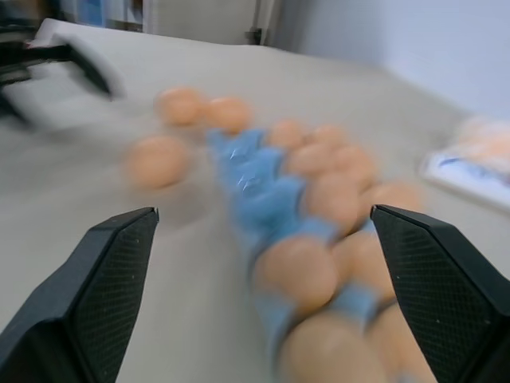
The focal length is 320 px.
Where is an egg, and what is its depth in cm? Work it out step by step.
Location: (295, 269)
Edge pixels: (265, 251), (335, 290)
Apparent size = sqrt((335 - 265)**2 + (290 - 251)**2) = 80 px
Actual size ~ 4.3 cm
Distance from the camera = focal length * actual size / apparent size = 320 * 4.3 / 80 = 17.2 cm
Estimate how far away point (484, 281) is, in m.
0.061
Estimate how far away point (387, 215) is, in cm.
9.5
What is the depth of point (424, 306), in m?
0.076
